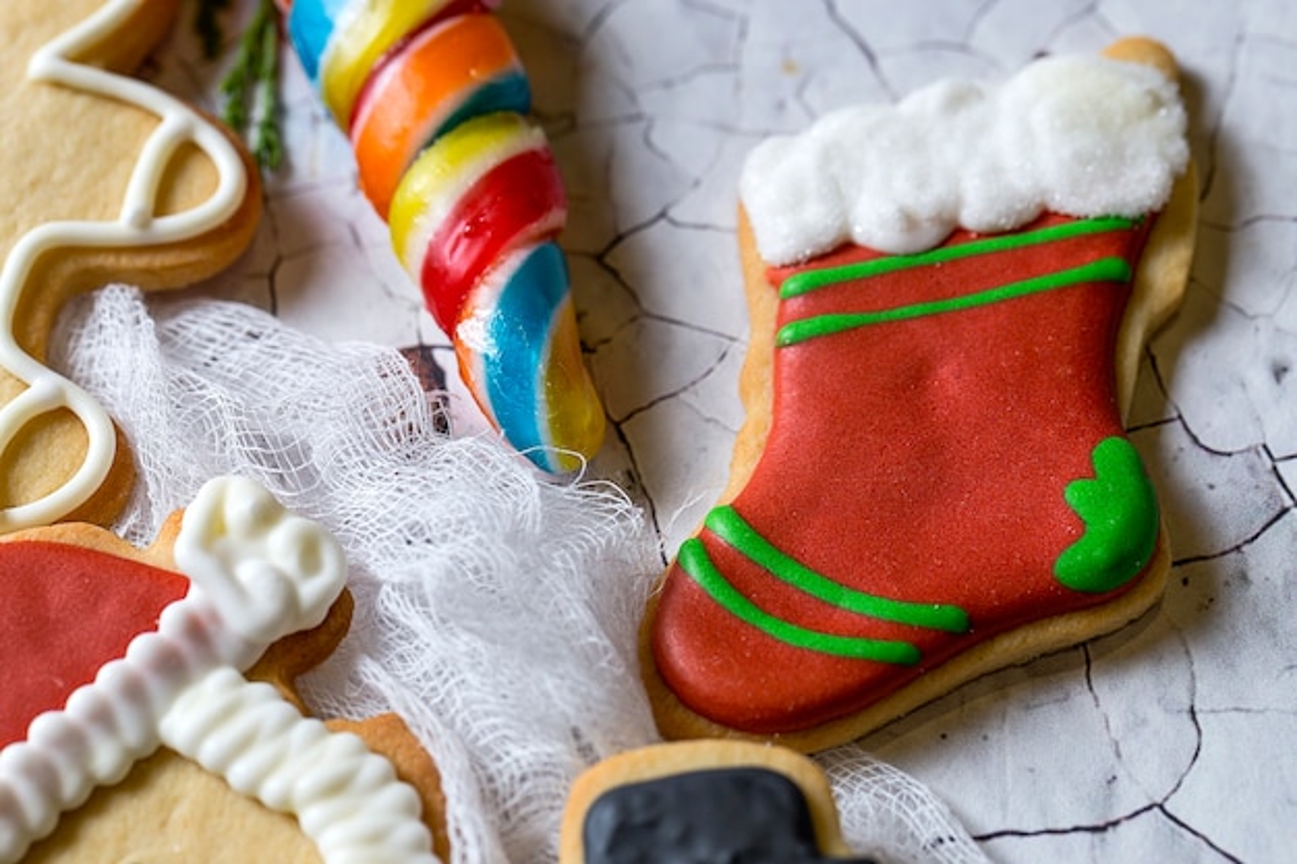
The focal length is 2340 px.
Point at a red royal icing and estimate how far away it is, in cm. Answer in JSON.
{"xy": [910, 479], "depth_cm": 26.9}
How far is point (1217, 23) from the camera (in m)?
0.311
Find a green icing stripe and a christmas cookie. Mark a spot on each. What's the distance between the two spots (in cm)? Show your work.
Green icing stripe: at (954, 303), depth ≈ 28.0 cm
Christmas cookie: at (935, 400), depth ≈ 27.5 cm
Offset across the image ≈ 1.2 cm
Depth offset = 28.0 - 27.5 = 0.5 cm
Total distance = √(offset across the image² + depth offset²) = √(1.2² + 0.5²) = 1.3 cm
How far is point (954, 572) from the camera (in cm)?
26.3
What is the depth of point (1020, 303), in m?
0.280
